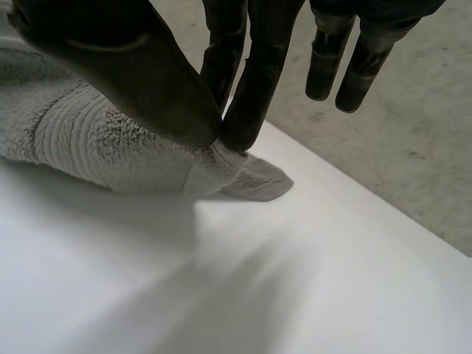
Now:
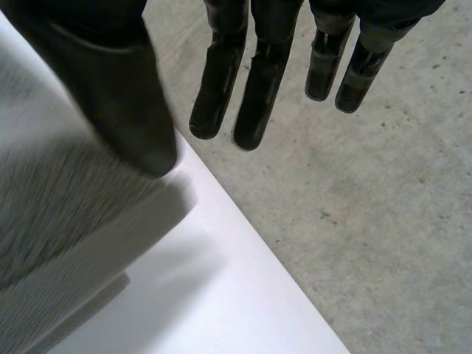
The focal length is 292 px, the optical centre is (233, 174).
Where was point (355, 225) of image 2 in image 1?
[442, 154]
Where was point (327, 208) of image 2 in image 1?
[412, 148]
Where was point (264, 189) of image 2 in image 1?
[354, 148]
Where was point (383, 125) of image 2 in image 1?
[444, 65]
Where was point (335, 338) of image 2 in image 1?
[449, 247]
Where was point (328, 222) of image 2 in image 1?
[416, 158]
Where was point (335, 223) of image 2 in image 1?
[422, 157]
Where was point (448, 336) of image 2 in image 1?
out of view
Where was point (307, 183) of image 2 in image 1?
[389, 133]
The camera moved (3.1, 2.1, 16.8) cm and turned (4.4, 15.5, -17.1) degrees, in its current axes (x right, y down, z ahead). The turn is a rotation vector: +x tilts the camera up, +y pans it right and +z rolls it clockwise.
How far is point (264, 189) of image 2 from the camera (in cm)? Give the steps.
Same point in image 1: (354, 148)
Lens distortion: small
Without the rotation = (354, 148) rotated by (-4.4, -15.5, 17.1) degrees = (269, 194)
Parallax in x = 269 - 264 = 5 px, too small to triangulate
Depth by eye ≈ 49.7 cm
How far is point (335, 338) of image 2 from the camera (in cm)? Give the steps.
Same point in image 1: (449, 247)
Lens distortion: small
Without the rotation = (449, 247) rotated by (-4.4, -15.5, 17.1) degrees = (321, 303)
Parallax in y = 303 - 338 = -35 px
Pixels from centre = 303 - 174 = 129 px
Depth = (focal length * move down - pixels from centre * move ahead) / parallax = (292 * 2.1 - 129 * 16.8) / (-35) = (613.2 - 2167.2) / (-35) = -1554 / (-35) = 44.4 cm
